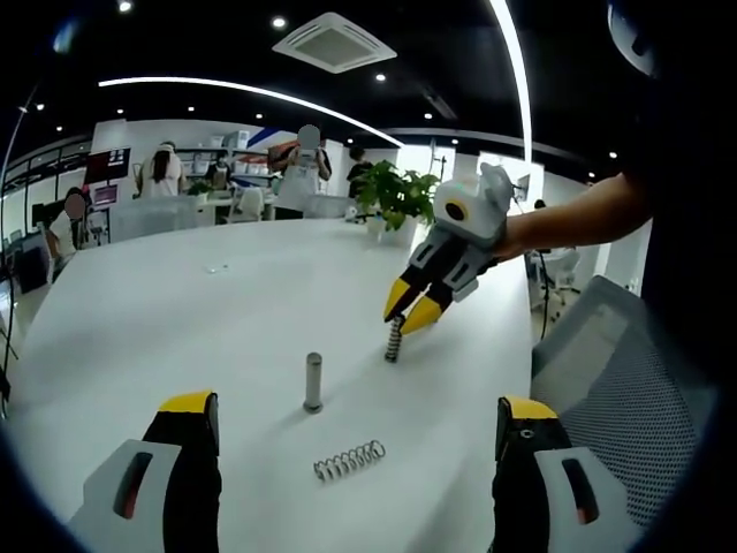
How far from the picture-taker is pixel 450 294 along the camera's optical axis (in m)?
0.239

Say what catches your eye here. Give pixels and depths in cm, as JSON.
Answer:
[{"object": "loose spring", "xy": [349, 459], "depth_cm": 14.7}]

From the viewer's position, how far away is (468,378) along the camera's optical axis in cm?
25.0

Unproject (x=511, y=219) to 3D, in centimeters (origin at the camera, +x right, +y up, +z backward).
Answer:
(18.6, 8.4, -26.0)

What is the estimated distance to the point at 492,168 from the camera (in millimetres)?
205

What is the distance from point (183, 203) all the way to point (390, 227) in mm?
934

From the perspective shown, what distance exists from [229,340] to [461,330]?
13.10 inches

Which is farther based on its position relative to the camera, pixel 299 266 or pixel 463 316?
pixel 299 266

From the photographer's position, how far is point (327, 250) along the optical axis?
0.725 m

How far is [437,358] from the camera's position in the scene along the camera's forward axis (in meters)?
0.284

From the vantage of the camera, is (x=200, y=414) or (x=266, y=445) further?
(x=266, y=445)

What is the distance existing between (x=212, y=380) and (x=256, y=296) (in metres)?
0.200

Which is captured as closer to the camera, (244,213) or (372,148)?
(244,213)

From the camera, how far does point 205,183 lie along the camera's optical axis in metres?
2.654

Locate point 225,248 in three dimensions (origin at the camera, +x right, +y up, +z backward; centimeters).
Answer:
(-40.4, 10.8, -61.9)

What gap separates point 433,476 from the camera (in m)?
0.135

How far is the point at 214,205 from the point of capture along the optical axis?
2.345m

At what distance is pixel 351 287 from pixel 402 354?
0.698 feet
